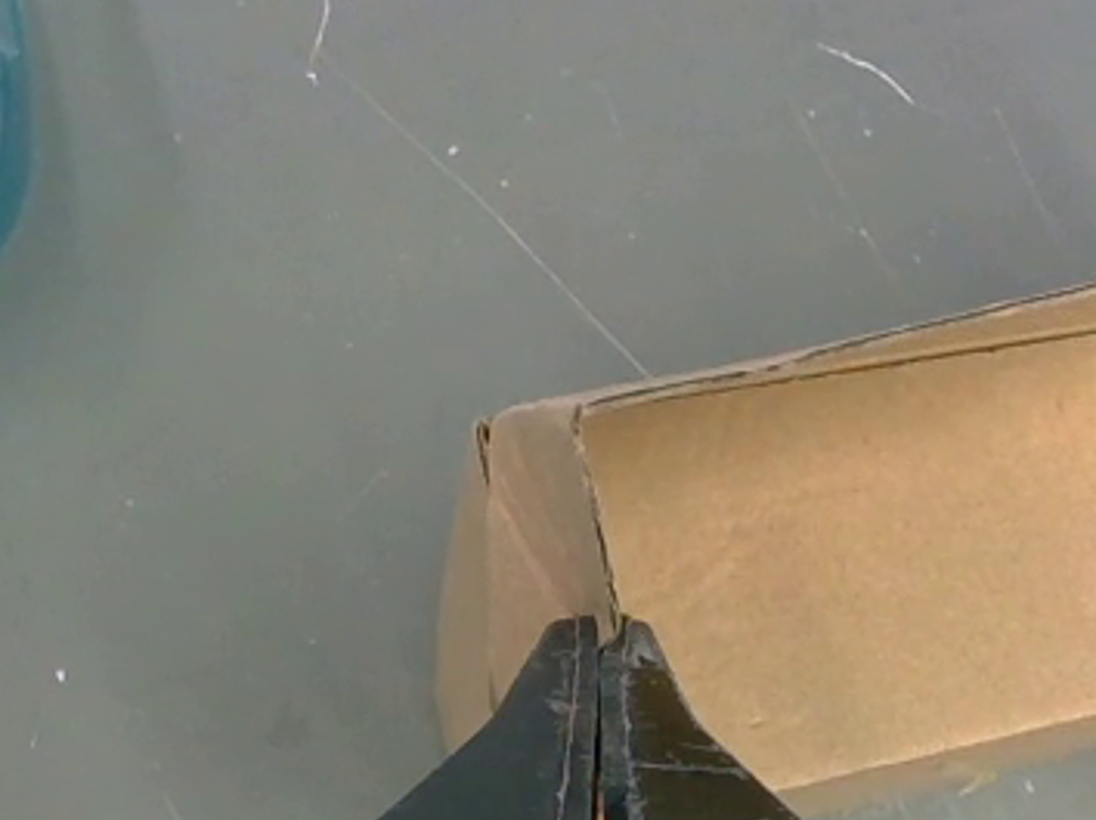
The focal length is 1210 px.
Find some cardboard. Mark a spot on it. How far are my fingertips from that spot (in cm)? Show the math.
Where the fingertips would meet: pixel (602, 653), depth ≈ 14.9 cm
Cardboard: pixel (1029, 527), depth ≈ 18.1 cm
Forward = object depth − fingertip depth = 18.1 − 14.9 = 3.2 cm
Right of the fingertips ≈ 6.4 cm
Down from the fingertips ≈ -1.5 cm
Distance = √(forward² + right² + down²) = √(3.2² + 6.4² + (-1.5)²) = 7.3 cm
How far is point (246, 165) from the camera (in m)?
0.391
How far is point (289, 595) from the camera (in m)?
0.345
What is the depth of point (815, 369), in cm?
18.1
